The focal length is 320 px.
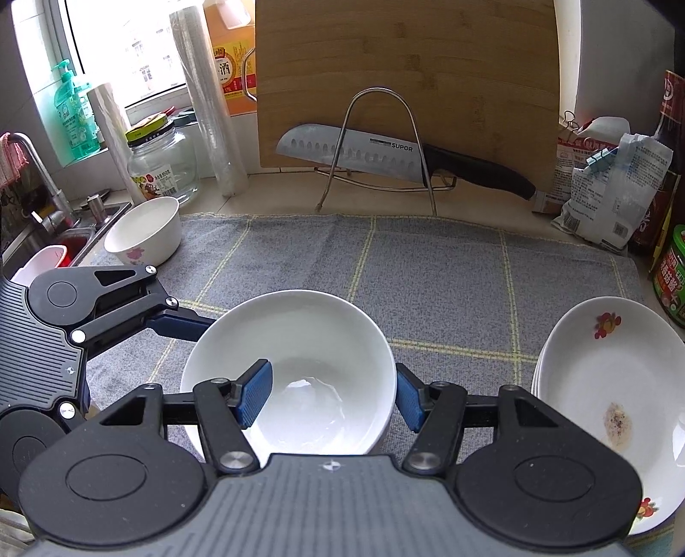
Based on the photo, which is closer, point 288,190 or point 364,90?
point 364,90

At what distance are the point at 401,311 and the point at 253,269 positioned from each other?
0.160 metres

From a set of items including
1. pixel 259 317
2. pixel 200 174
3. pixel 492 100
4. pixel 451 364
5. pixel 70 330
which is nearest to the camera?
pixel 70 330

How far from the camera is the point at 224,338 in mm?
160

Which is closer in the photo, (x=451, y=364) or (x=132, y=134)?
(x=451, y=364)

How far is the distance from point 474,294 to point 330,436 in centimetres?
19.2

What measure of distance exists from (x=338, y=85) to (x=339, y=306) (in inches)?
10.86

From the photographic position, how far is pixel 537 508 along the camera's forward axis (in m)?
0.037

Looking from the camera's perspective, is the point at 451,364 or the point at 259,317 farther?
the point at 451,364

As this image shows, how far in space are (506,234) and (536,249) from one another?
3.9 cm

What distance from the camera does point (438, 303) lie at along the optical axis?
0.268 m

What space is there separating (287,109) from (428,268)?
0.803 ft

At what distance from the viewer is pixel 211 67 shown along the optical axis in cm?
31.7

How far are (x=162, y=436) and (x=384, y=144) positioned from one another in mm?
330

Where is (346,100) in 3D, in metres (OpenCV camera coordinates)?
(0.017, -0.214, 0.307)

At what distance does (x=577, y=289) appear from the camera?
25.1cm

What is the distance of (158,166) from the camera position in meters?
0.401

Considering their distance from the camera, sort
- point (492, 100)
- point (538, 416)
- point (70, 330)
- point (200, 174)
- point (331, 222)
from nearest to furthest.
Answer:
point (538, 416)
point (70, 330)
point (492, 100)
point (331, 222)
point (200, 174)

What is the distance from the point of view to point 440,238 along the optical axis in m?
0.323

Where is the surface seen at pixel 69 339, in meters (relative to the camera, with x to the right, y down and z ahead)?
(-0.123, 0.021, 0.111)

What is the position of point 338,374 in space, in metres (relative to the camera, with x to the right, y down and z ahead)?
(0.004, 0.041, 0.162)

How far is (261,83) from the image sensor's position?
0.322 m

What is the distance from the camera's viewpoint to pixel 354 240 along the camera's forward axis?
0.340 m
